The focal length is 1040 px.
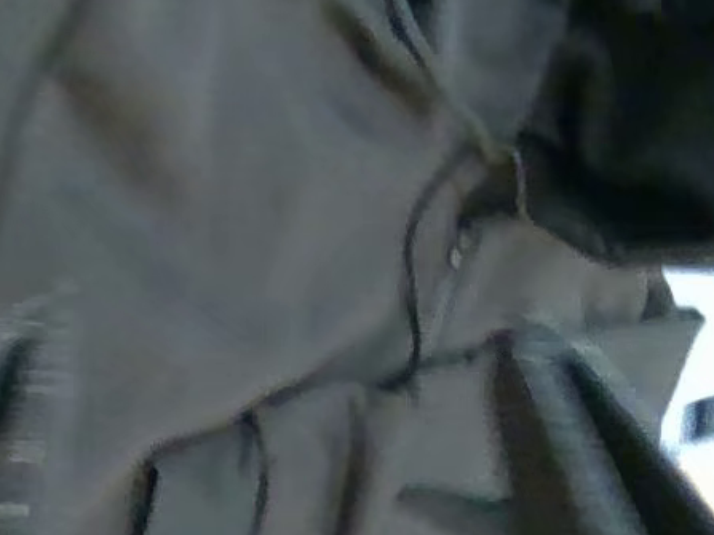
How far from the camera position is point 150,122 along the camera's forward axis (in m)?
0.303

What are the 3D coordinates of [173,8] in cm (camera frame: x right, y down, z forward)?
(-5.3, -7.3, 29.6)

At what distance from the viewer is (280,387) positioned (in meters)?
0.391

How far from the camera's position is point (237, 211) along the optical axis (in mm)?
344

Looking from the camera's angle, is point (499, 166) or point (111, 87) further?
point (499, 166)

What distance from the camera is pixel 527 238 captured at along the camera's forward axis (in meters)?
0.512

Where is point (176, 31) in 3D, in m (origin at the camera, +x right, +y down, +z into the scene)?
(-0.053, -0.068, 0.300)

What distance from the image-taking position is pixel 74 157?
0.942 feet

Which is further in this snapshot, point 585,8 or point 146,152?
point 585,8

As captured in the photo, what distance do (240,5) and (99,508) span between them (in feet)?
0.533

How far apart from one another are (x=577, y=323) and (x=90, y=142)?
36.1 centimetres

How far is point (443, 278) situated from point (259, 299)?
123 millimetres

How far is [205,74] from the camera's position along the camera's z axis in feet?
1.031

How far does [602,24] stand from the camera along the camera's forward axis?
1.585 ft

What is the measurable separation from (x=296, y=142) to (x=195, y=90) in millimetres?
53

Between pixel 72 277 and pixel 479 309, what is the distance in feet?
0.811

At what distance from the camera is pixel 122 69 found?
0.289 metres

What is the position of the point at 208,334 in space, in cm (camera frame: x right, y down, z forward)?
(-5.1, 2.2, 34.9)

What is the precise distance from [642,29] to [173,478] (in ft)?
0.951

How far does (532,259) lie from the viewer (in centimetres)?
52.1
